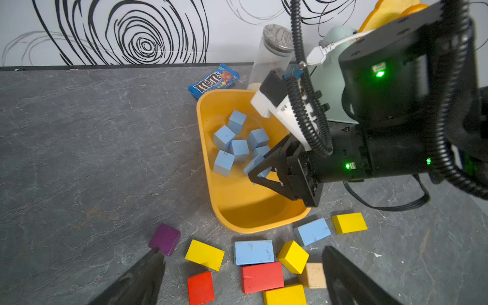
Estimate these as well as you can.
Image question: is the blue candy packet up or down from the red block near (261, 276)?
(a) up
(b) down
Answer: a
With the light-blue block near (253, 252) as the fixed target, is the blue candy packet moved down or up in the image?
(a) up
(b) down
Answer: b
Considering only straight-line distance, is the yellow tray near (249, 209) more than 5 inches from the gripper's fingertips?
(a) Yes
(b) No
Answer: a
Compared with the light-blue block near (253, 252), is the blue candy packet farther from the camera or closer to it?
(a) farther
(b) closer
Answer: a
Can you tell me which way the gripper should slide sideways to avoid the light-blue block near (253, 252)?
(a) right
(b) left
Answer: b
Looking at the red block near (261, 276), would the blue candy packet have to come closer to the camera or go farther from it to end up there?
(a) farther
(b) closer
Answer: b
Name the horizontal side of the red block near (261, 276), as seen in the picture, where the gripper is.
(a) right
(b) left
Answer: b
